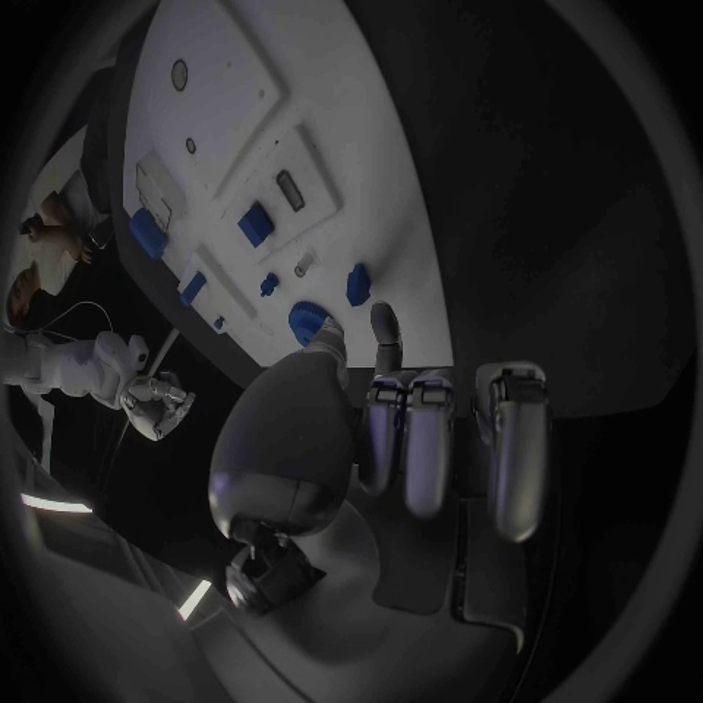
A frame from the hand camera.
> How much deeper does the spot at (x=362, y=352) sit in the image than the spot at (x=255, y=147)?
14.1cm
> Which is the far one, the spot at (x=382, y=221) or the spot at (x=201, y=368)?
the spot at (x=201, y=368)
> Compare the depth of the spot at (x=503, y=223) and the spot at (x=248, y=217). Which is farther?
the spot at (x=248, y=217)
